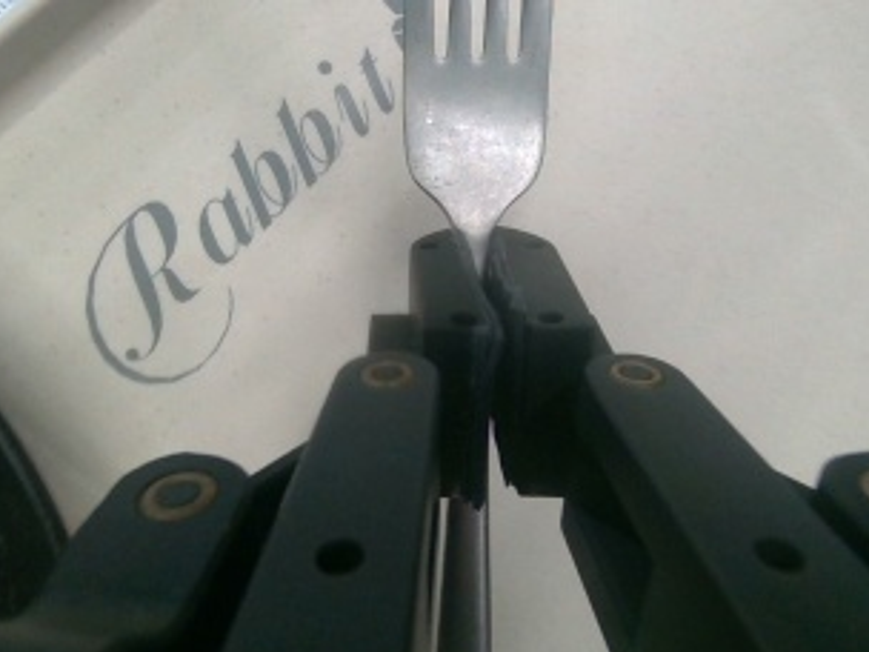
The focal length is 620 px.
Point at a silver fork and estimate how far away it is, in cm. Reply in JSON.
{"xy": [473, 92], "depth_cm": 11.2}
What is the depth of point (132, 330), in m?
0.128
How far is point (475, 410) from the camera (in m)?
0.089
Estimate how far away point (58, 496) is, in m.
0.124
